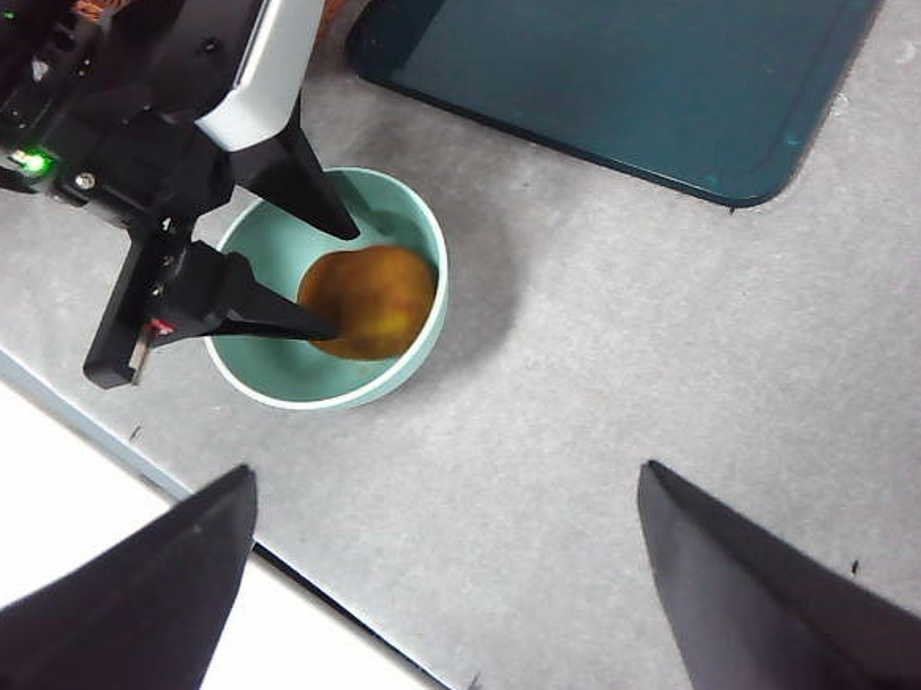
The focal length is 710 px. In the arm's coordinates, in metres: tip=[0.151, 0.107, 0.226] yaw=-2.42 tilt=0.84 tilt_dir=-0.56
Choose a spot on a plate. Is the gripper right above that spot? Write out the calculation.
Plate: at (624, 56)
Going straight down, the gripper lands at: (588, 577)
Gap right in the image: about 0.039 m
Gap up in the image: about 0.265 m
Image right, in the arm's axes = (cos(yaw), sin(yaw)) = (cos(-2.42), sin(-2.42)) = (-0.751, -0.661)
Image up, in the arm's axes = (-sin(yaw), cos(yaw)) = (0.661, -0.751)
Move = gap right * image right + gap up * image up = 0.039 * (-0.751, -0.661) + 0.265 * (0.661, -0.751) = (0.146, -0.225) m
Target = tip + move = (0.151, 0.107) + (0.146, -0.225) = (0.297, -0.118) m
Length of the move = sqrt(0.146^2 + (-0.225)^2) = 0.268 m
Lined up (within 0.02 m)? 0.268 >= 0.02, so no
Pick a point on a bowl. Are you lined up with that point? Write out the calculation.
Bowl: at (270, 384)
Going straight down, the gripper lands at: (588, 577)
Gap right in the image: about -0.131 m
Gap up in the image: about 0.079 m
Image right, in the arm's axes = (cos(yaw), sin(yaw)) = (cos(-2.42), sin(-2.42)) = (-0.751, -0.661)
Image up, in the arm's axes = (-sin(yaw), cos(yaw)) = (0.661, -0.751)
Move = gap right * image right + gap up * image up = -0.131 * (-0.751, -0.661) + 0.079 * (0.661, -0.751) = (0.151, 0.027) m
Target = tip + move = (0.151, 0.107) + (0.151, 0.027) = (0.302, 0.134) m
Length of the move = sqrt(0.151^2 + 0.027^2) = 0.153 m
Lined up (within 0.02 m)? 0.153 >= 0.02, so no
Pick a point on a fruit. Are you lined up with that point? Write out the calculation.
Fruit: at (384, 300)
Going straight down, the gripper lands at: (588, 577)
Gap right in the image: about -0.079 m
Gap up in the image: about 0.118 m
Image right, in the arm's axes = (cos(yaw), sin(yaw)) = (cos(-2.42), sin(-2.42)) = (-0.751, -0.661)
Image up, in the arm's axes = (-sin(yaw), cos(yaw)) = (0.661, -0.751)
Move = gap right * image right + gap up * image up = -0.079 * (-0.751, -0.661) + 0.118 * (0.661, -0.751) = (0.137, -0.036) m
Target = tip + move = (0.151, 0.107) + (0.137, -0.036) = (0.288, 0.071) m
Length of the move = sqrt(0.137^2 + (-0.036)^2) = 0.142 m
Lined up (within 0.02 m)? 0.142 >= 0.02, so no
